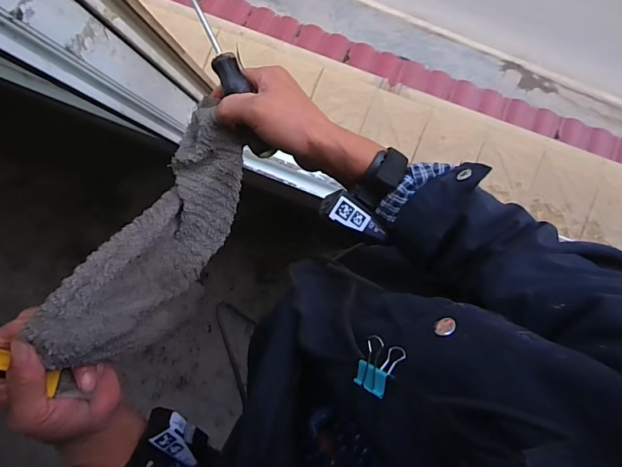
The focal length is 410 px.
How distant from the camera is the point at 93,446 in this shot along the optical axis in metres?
0.38

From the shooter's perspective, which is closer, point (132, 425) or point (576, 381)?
point (576, 381)

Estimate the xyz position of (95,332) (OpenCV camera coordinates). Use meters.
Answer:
(-0.170, 0.078, 0.332)

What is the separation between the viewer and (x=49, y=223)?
1.64m

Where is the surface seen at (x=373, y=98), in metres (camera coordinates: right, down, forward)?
(0.107, -0.228, 0.687)

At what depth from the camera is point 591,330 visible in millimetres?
226

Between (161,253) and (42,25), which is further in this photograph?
(161,253)

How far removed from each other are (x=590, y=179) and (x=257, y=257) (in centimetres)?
107.3

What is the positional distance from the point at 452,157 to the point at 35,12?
0.56m

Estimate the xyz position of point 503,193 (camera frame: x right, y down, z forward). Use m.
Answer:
(0.317, -0.066, 0.652)

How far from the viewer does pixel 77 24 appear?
1.153 ft

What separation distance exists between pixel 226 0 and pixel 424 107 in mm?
1123

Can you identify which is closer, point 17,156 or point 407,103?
point 407,103

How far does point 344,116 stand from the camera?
2.262ft

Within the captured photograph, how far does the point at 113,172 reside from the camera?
5.531 feet

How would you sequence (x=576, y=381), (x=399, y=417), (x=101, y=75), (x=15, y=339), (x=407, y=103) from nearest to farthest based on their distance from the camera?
(x=576, y=381)
(x=399, y=417)
(x=15, y=339)
(x=101, y=75)
(x=407, y=103)

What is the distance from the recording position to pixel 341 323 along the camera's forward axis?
0.34 m

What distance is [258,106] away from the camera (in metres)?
0.37

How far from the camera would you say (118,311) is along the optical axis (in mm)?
350

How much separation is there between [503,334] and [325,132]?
0.756ft

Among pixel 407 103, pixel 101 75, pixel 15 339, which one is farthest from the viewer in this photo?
pixel 407 103

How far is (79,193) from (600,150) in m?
1.92

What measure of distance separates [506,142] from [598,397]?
544mm
